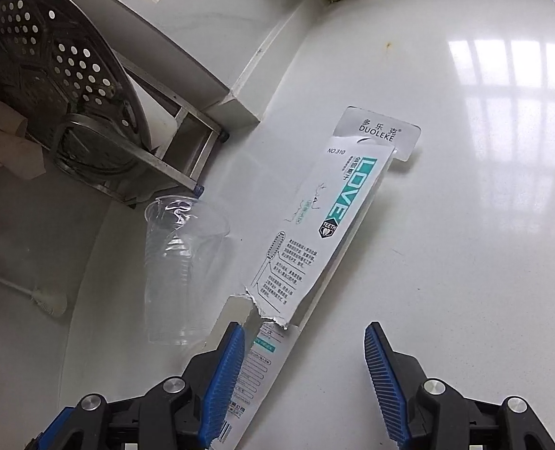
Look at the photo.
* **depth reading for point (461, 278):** 4.3 inches.
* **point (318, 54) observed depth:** 11.3 inches.
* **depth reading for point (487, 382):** 3.2 inches.
